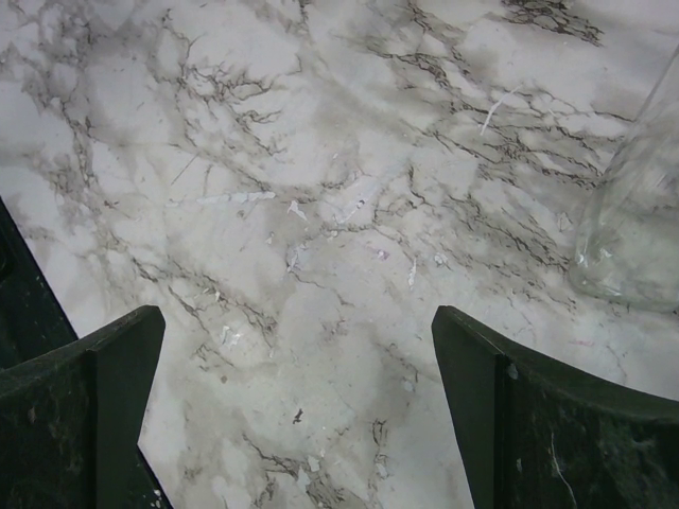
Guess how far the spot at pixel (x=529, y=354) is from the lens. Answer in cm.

10.3 cm

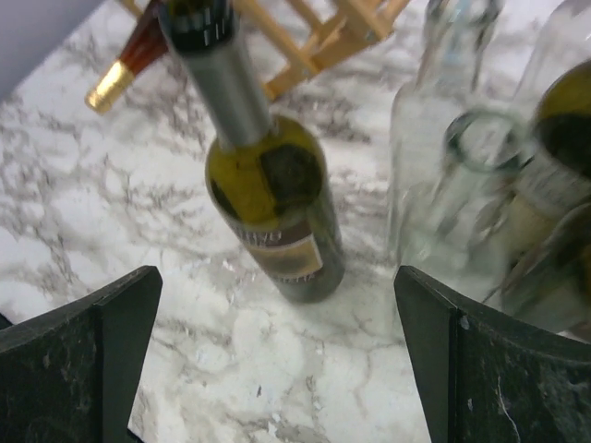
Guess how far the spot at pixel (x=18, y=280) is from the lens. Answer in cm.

46.1 cm

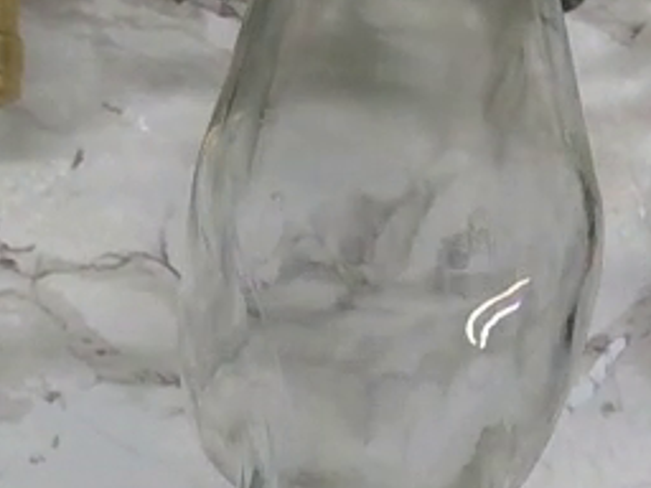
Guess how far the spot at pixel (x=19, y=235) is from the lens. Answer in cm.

35.4 cm

